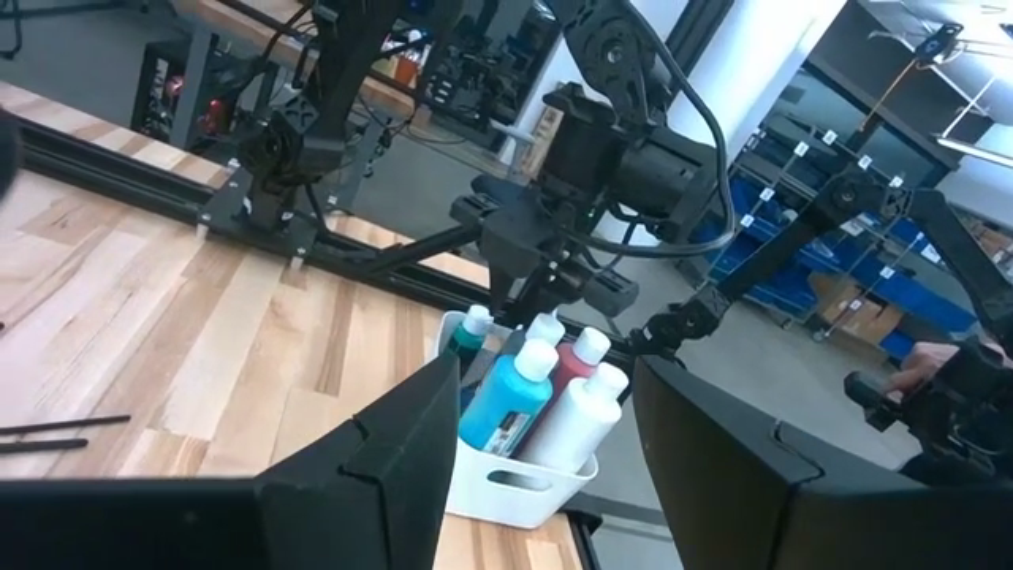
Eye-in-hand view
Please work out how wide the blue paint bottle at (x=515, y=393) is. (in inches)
My estimate is 2 inches.

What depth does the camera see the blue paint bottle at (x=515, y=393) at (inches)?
Looks like 15 inches.

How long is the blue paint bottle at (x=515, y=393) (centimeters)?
around 10 centimeters

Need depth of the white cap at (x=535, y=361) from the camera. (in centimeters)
It's roughly 38 centimeters from the lens.

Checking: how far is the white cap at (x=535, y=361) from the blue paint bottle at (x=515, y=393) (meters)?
Roughly 0.03 meters in a straight line.

